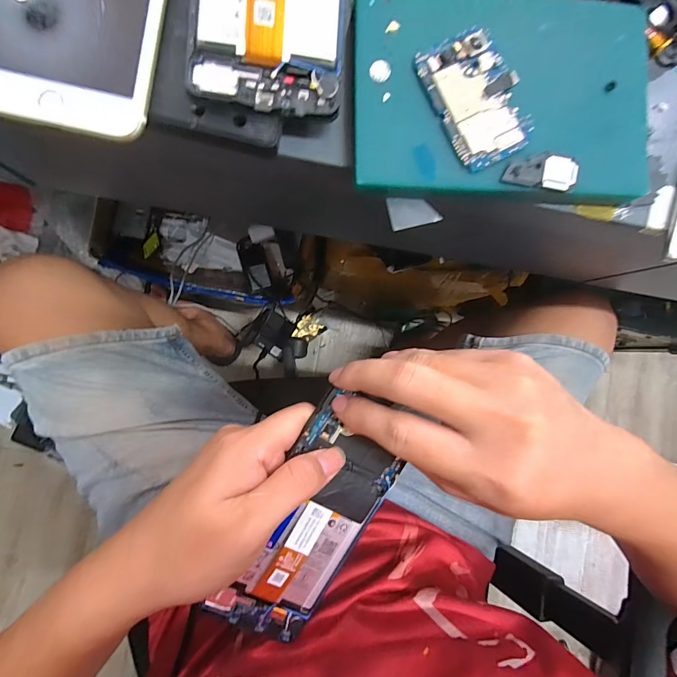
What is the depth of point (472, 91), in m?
0.186
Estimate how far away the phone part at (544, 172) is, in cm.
19.3
